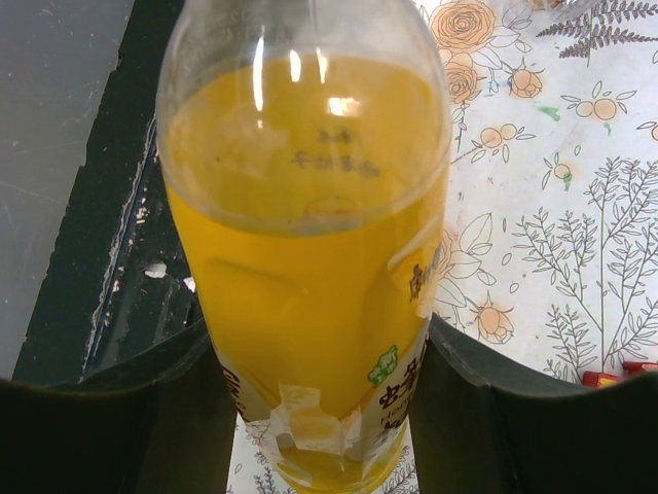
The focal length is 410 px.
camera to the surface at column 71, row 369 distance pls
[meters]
0.259
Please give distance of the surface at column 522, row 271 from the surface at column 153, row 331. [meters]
0.222
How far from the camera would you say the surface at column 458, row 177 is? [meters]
0.229
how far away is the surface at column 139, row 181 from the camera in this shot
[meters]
0.283
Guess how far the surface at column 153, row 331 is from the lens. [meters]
0.256
